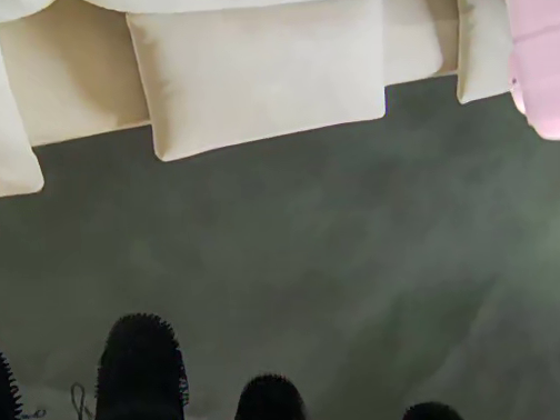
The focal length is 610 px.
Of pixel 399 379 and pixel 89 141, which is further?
pixel 399 379

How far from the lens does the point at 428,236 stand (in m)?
0.85

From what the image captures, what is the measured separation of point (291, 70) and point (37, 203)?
12.71 inches

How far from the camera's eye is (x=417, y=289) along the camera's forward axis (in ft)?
2.75

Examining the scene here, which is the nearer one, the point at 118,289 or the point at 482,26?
the point at 118,289

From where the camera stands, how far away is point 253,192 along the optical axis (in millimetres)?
713

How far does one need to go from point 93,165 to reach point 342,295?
1.146 feet

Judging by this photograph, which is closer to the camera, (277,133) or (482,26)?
(277,133)

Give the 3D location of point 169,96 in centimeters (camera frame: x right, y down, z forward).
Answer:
(-11.6, -11.7, 64.9)

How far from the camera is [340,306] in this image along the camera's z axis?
0.77m

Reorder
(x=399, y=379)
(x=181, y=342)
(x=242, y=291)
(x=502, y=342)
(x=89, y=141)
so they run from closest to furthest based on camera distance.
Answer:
(x=89, y=141)
(x=181, y=342)
(x=242, y=291)
(x=399, y=379)
(x=502, y=342)

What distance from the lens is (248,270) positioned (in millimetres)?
708

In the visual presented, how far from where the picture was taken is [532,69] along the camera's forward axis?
260 mm

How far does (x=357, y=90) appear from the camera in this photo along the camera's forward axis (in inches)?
30.26

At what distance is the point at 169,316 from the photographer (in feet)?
2.12

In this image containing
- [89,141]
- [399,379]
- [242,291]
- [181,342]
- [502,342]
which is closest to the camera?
[89,141]

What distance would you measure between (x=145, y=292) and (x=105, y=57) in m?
0.24

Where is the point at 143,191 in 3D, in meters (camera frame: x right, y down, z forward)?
(-0.142, -0.017, 0.639)

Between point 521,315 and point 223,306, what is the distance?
0.50m

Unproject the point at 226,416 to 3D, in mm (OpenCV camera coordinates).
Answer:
(-62, 237, 677)

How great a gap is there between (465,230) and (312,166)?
27.3cm

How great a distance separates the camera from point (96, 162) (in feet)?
2.01

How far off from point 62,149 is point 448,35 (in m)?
0.52
